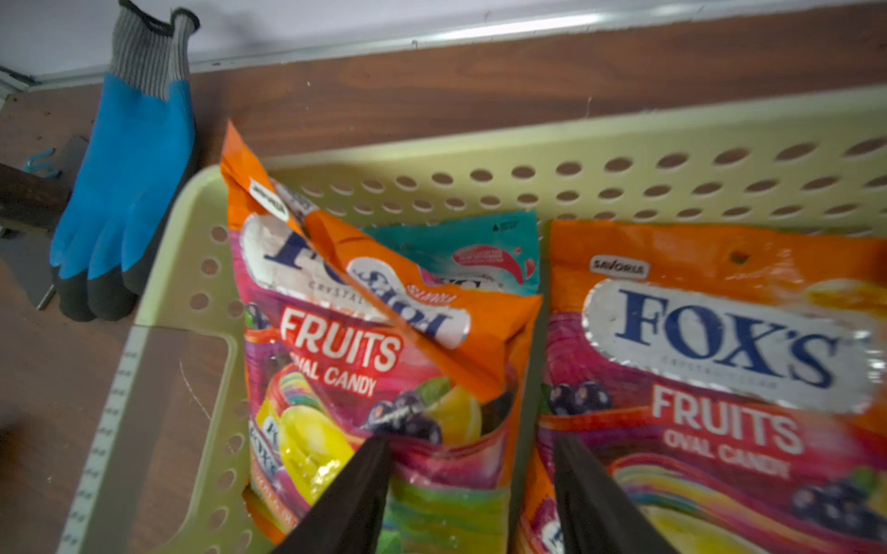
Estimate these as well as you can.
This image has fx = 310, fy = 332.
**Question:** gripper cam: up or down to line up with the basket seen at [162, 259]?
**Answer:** up

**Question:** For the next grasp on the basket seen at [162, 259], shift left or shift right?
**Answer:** left

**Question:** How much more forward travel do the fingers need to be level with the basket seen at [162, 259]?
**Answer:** 5.7 centimeters

